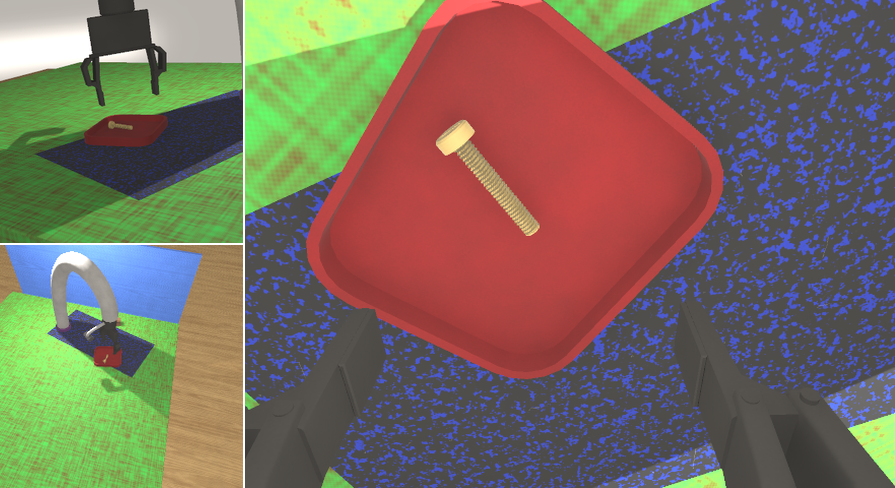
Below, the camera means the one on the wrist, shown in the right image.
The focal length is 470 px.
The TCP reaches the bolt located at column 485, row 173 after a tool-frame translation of 19 millimeters to the left, 36 millimeters up and 54 millimeters forward.
